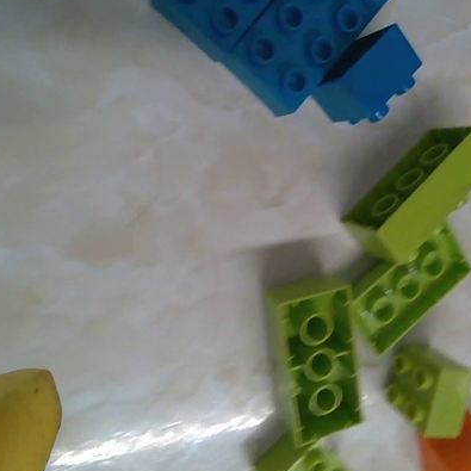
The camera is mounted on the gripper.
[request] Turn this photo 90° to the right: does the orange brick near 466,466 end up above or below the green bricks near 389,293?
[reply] below
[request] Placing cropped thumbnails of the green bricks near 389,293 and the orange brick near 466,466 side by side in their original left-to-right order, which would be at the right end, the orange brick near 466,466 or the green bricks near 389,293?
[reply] the orange brick
